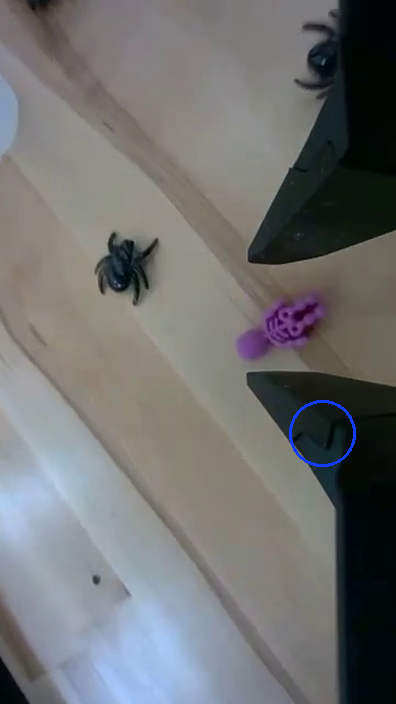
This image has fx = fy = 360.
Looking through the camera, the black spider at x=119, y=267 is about 15 centimetres away.
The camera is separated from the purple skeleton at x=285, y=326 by 13 centimetres.
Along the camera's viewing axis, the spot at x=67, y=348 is 17 centimetres out.
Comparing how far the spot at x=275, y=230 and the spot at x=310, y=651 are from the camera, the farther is the spot at x=310, y=651.
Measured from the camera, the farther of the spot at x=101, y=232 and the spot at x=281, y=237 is the spot at x=101, y=232.
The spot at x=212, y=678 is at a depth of 16 centimetres.
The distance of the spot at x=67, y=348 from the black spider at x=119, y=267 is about 5 centimetres.
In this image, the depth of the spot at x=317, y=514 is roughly 14 centimetres.
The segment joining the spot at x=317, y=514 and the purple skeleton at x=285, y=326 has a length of 8 centimetres.
